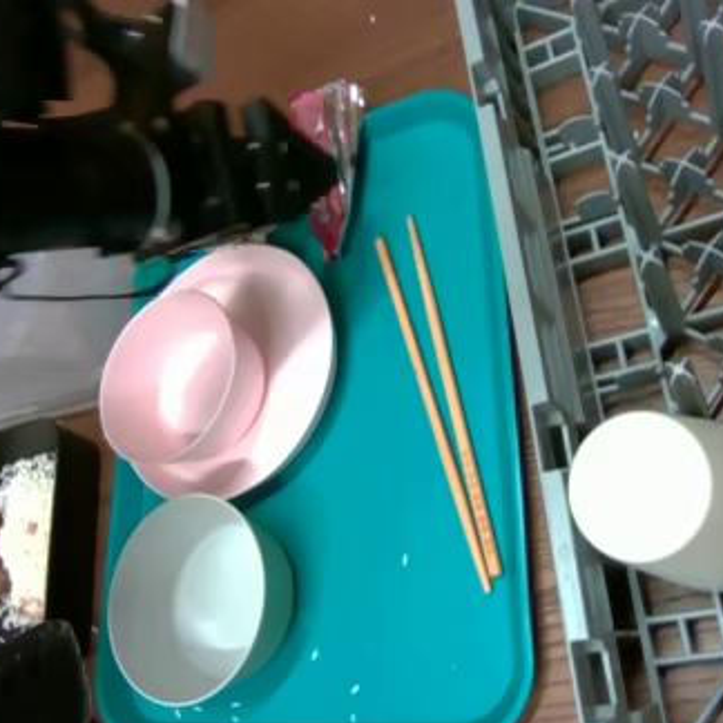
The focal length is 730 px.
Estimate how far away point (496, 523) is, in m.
0.397
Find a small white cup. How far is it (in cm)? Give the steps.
Location: (681, 483)
Edges: (658, 574), (709, 422)
Apparent size = √((709 - 658)² + (574 - 422)²) = 160 px
Actual size ≈ 6.0 cm
Distance from the camera = focal length · actual size / apparent size = 730 · 6.0 / 160 = 27.4 cm
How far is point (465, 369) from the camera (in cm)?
43.4
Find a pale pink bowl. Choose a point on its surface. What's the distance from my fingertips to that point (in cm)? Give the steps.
Where the fingertips would meet: pixel (422, 664), depth ≈ 9.5 cm
Pale pink bowl: pixel (186, 376), depth ≈ 50.3 cm
Forward = object depth - fingertip depth = 50.3 - 9.5 = 40.8 cm
Right of the fingertips ≈ -16.5 cm
Down from the fingertips ≈ -5.1 cm
Total distance = √(forward² + right² + down²) = √(40.8² + (-16.5)² + (-5.1)²) = 44.3 cm
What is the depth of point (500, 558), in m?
0.389
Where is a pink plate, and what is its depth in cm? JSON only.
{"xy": [255, 277], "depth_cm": 50.4}
